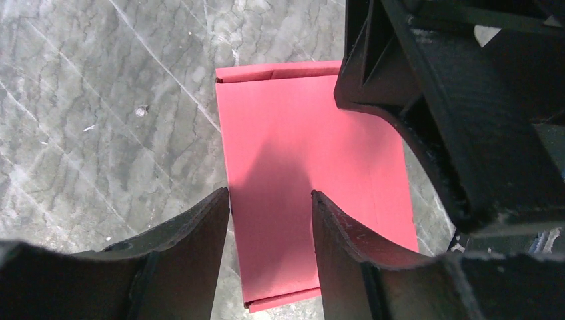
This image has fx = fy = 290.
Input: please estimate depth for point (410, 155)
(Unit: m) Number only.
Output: 0.199
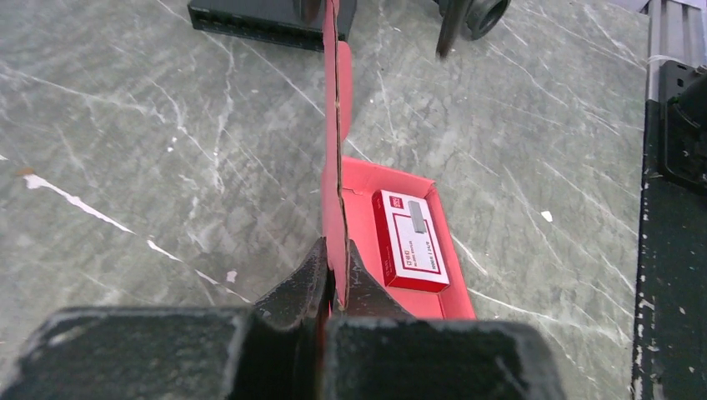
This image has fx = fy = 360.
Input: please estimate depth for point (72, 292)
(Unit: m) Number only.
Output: 0.217
